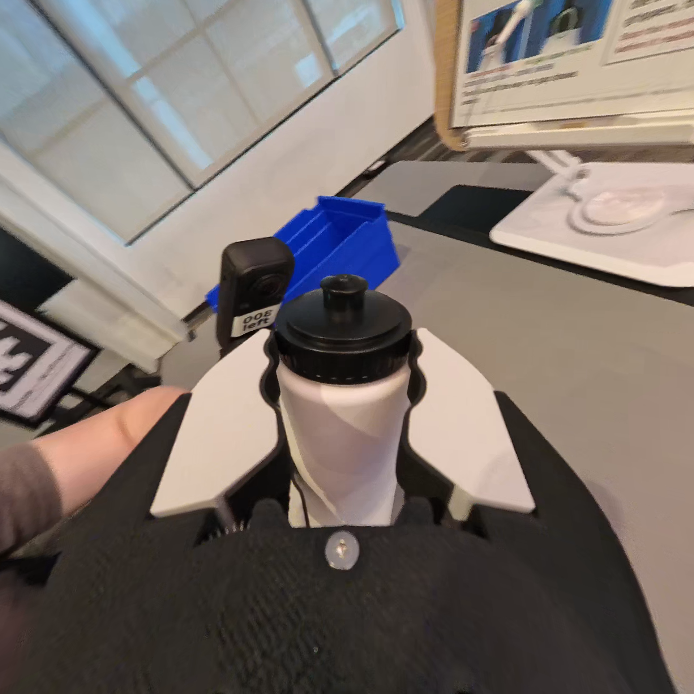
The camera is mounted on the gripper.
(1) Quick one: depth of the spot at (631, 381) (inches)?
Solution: 9
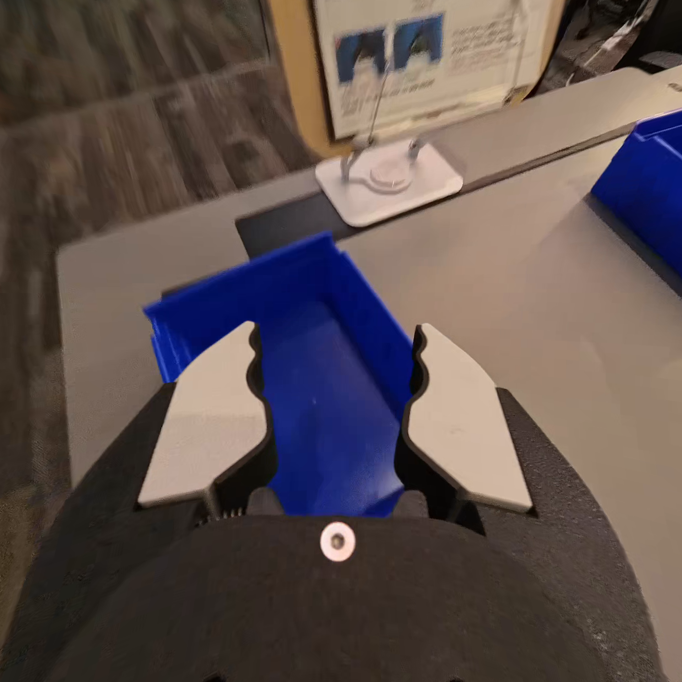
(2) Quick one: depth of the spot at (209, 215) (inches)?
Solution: 19
